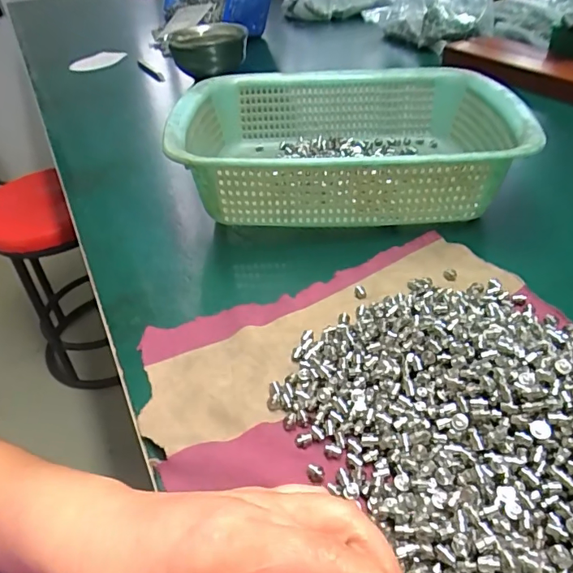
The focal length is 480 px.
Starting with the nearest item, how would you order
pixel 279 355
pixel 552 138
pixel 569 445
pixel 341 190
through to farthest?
1. pixel 569 445
2. pixel 279 355
3. pixel 341 190
4. pixel 552 138

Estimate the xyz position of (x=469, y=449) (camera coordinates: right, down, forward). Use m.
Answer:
(0.091, 0.081, 0.236)

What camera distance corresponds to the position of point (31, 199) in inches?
43.58

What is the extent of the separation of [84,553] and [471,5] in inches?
34.16

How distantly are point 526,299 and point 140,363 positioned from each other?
0.265m

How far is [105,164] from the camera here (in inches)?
24.98

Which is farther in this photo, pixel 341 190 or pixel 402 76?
pixel 402 76

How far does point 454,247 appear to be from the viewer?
0.377 meters

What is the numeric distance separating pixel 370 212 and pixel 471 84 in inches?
7.62

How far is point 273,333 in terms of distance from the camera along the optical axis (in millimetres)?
326

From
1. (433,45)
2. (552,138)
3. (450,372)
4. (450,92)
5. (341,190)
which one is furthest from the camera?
(433,45)

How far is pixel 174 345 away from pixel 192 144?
0.610ft

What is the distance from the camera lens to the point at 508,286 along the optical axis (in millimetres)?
337

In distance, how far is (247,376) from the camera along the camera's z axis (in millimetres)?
298

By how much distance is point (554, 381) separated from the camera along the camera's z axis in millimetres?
240

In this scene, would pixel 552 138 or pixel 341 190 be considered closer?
pixel 341 190

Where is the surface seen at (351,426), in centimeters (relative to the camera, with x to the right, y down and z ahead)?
(3.5, 7.6, 26.0)

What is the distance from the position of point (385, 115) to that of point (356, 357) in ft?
1.079

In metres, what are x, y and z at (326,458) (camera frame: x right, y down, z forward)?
(0.021, 0.090, 0.251)

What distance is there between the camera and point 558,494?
0.219 metres

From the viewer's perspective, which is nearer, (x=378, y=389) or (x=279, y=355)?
(x=378, y=389)

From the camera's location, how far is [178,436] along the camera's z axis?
0.263m

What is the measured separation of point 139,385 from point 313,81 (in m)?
0.373
